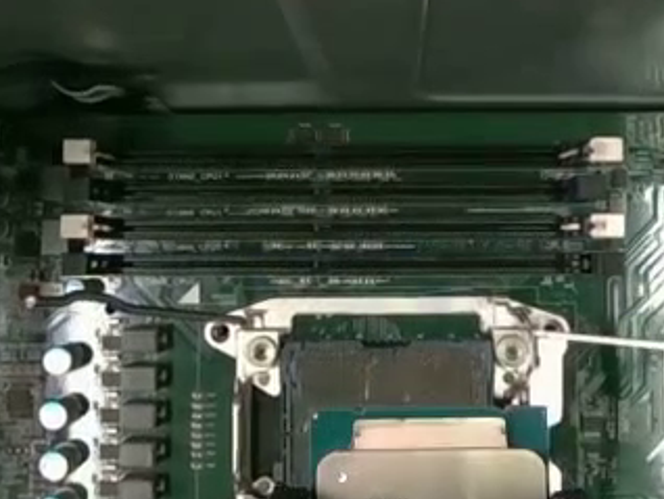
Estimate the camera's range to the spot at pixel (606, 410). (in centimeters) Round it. 23
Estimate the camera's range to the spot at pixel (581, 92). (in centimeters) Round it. 22
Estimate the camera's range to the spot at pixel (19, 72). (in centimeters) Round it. 20
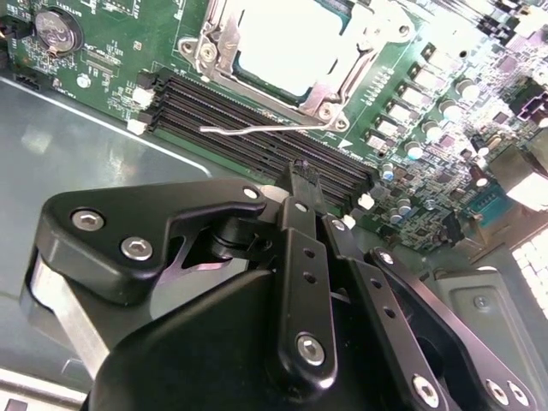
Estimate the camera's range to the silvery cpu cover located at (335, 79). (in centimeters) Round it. 17
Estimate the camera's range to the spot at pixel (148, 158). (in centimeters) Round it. 21
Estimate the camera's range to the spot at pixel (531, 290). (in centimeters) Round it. 17
